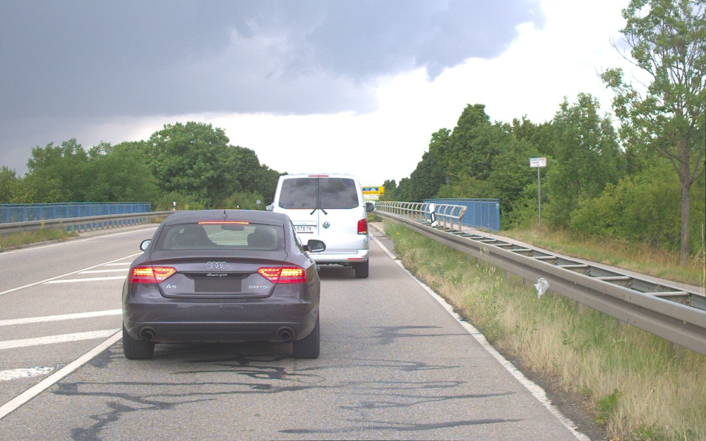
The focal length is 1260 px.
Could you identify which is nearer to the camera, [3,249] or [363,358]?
[363,358]

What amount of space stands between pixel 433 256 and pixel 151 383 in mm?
17107

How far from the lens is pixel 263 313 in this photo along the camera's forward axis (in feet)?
35.5

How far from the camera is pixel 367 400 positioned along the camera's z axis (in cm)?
953

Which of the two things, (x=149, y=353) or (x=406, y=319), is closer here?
(x=149, y=353)

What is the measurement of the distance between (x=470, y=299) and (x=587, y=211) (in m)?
23.6

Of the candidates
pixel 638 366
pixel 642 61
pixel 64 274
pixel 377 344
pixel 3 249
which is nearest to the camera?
pixel 638 366

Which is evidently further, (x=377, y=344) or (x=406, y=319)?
(x=406, y=319)

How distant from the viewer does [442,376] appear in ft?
35.8

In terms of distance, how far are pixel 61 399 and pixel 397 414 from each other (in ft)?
8.49

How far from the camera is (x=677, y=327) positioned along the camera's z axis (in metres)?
9.20

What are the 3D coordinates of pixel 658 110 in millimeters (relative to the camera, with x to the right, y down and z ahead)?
(6458, -2210, 26455)

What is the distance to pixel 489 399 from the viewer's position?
9660mm

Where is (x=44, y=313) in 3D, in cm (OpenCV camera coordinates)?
(-404, 127, 1662)

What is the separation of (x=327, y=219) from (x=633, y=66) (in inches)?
393

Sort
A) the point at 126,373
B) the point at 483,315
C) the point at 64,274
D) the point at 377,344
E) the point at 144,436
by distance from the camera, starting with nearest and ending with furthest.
1. the point at 144,436
2. the point at 126,373
3. the point at 377,344
4. the point at 483,315
5. the point at 64,274

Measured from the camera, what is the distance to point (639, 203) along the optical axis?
107 ft

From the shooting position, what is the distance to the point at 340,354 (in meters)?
12.3

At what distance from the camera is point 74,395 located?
32.2 feet

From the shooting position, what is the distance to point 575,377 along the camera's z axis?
32.5 feet

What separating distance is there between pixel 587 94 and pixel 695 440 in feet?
118

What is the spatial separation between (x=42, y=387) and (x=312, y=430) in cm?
285

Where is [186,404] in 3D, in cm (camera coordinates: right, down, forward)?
(-122, 138, 935)
